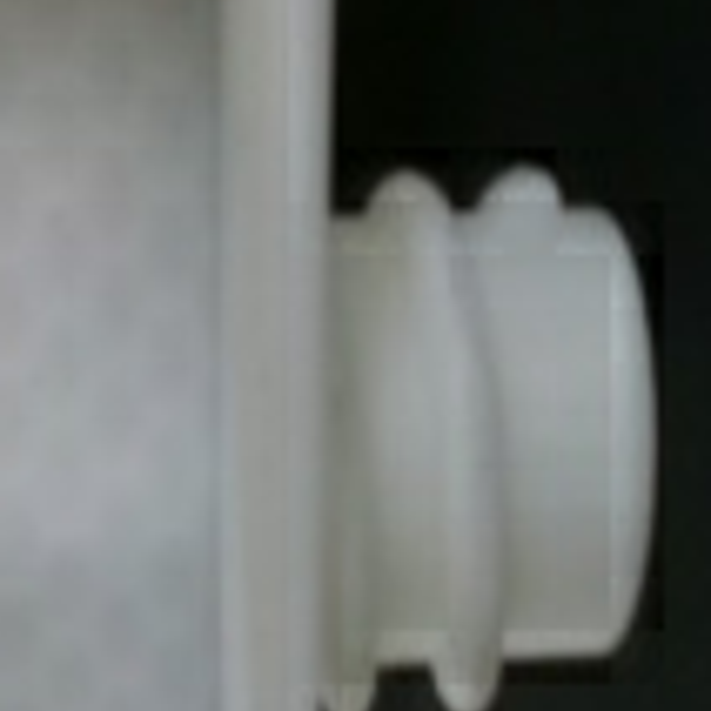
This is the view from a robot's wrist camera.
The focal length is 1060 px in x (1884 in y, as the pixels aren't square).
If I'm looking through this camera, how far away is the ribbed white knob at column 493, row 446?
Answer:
The ribbed white knob at column 493, row 446 sits about 7.8 cm away.
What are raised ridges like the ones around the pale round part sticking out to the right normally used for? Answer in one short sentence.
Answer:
They are normally used as a screw thread, so that a cap or fitting can be twisted on.
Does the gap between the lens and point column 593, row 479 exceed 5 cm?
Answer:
Yes
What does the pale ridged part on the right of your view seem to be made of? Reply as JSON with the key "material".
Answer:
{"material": "plastic"}
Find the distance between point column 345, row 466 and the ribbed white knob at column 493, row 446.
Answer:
I'd say 1.1 cm.
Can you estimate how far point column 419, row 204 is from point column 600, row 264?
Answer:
About 1.4 cm, straight-line.
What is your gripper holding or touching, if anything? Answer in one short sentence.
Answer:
No gripper fingers are visible in this view, so I can't see it holding or touching anything.
